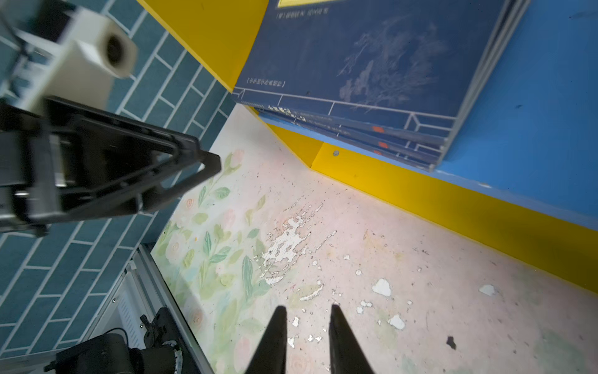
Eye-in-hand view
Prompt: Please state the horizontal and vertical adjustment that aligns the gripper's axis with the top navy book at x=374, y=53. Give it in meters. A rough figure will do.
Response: Go 0.05 m right and 0.10 m up.

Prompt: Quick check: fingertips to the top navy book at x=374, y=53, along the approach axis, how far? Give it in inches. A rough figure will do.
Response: Estimated 4 in.

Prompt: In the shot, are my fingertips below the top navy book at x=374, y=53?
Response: Yes.

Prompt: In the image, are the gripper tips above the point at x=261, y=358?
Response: Yes.

